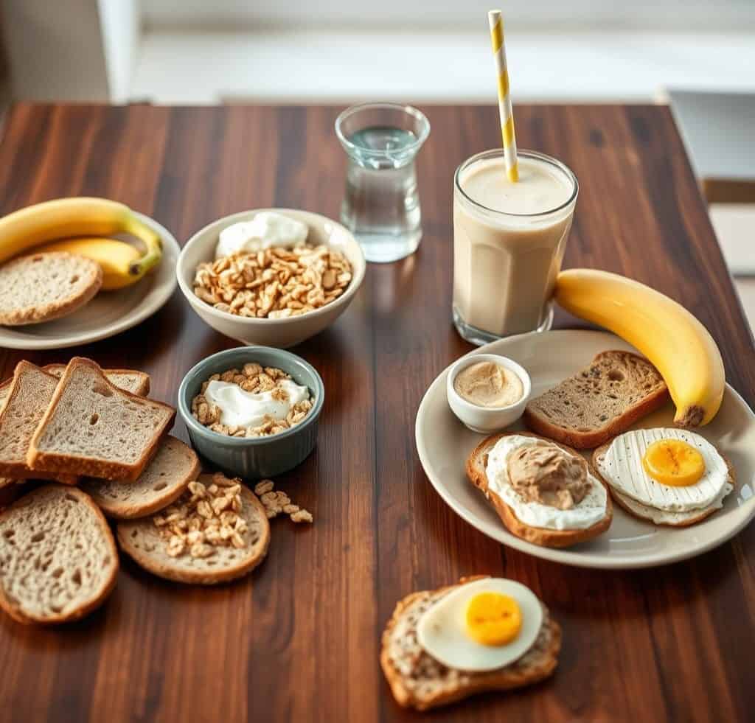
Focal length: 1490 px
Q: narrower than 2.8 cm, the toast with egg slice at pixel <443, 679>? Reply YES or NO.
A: NO
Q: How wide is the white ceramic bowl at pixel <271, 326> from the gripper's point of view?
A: 12.9 cm
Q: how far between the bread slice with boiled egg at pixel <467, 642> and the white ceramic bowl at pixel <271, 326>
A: 28.1 cm
